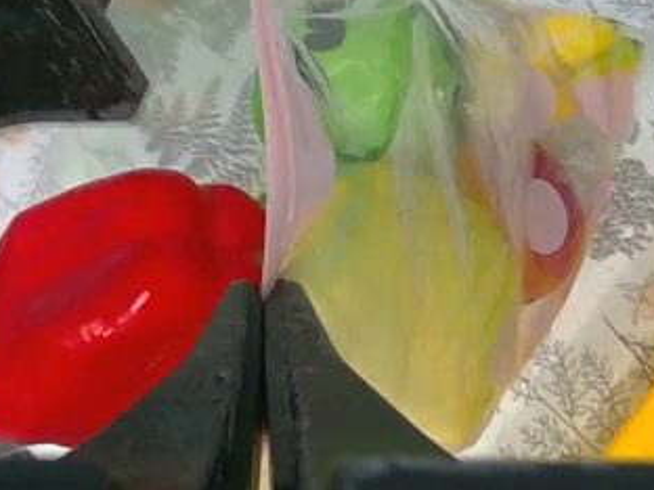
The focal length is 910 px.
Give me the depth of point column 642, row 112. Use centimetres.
Estimated at 44.1 centimetres.
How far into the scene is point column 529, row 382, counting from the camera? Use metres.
0.429 metres or so.
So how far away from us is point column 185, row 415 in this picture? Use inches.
It's about 3.5 inches away.
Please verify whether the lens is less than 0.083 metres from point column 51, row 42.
No.
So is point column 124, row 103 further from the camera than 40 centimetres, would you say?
No.
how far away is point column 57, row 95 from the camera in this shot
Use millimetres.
Somewhere near 196 millimetres.
